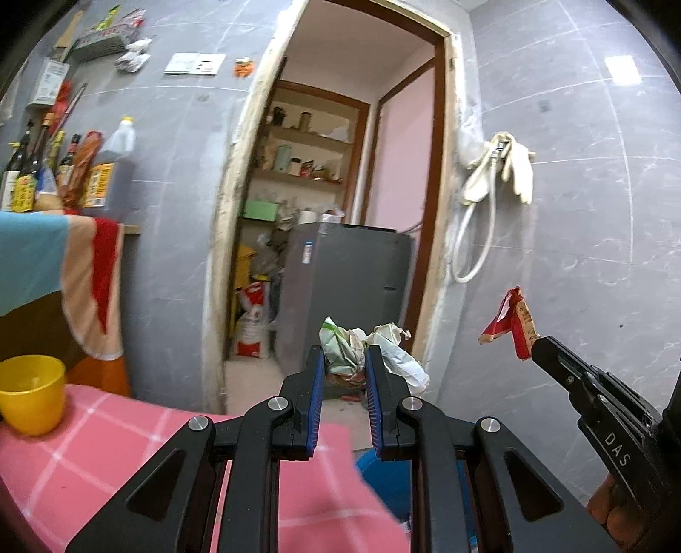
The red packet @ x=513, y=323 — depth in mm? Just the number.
153
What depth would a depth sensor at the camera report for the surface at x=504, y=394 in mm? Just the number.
668
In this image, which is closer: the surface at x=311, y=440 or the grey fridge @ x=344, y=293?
surface at x=311, y=440
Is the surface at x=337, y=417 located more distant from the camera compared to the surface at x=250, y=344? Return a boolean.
False
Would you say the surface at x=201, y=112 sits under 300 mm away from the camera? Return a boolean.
False
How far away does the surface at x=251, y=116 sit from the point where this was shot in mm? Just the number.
580
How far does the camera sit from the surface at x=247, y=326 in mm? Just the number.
1539
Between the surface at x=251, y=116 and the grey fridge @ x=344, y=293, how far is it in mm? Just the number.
816
